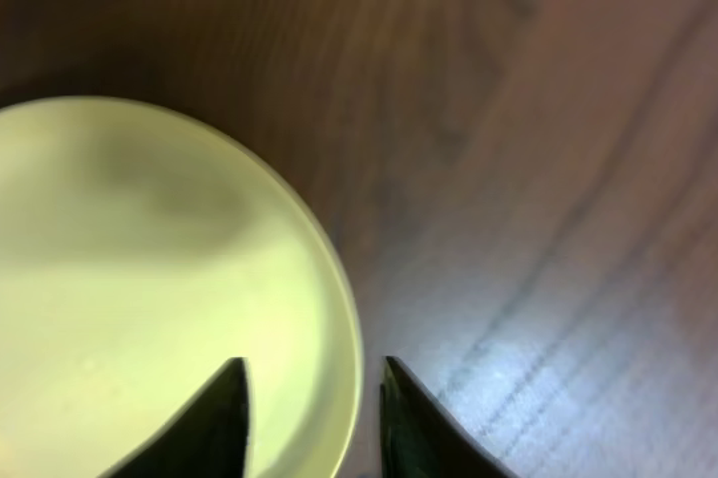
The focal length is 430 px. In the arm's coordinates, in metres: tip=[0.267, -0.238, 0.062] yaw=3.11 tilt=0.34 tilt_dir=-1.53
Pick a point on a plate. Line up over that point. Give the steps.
Plate: pixel (115, 292)
Spot straight below the gripper: (313, 313)
Offset right in the picture: about -0.077 m
Offset up in the picture: about 0.007 m
Picture right, in the arm's axes = (cos(yaw), sin(yaw)) = (cos(3.11), sin(3.11)) = (-1.000, 0.032)
Picture up, in the arm's axes = (-sin(yaw), cos(yaw)) = (-0.032, -1.000)
Move = offset right * picture right + offset up * picture up = -0.077 * (-1.000, 0.032) + 0.007 * (-0.032, -1.000) = (0.077, -0.009) m
Goal = tip + move = (0.267, -0.238) + (0.077, -0.009) = (0.344, -0.247) m
Length of the move = sqrt(0.077^2 + (-0.009)^2) = 0.078 m
Already lined up (within 0.02 m)? 0.078 >= 0.02, so no
